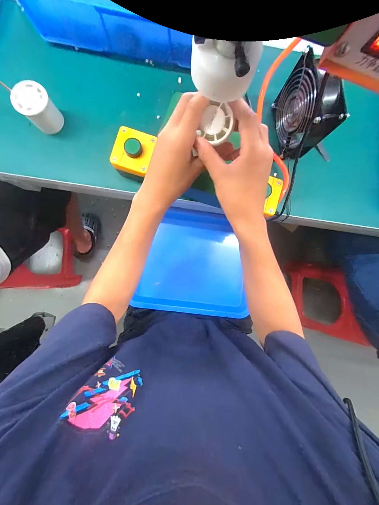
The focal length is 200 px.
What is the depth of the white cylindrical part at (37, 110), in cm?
35.7
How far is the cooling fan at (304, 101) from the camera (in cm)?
33.9
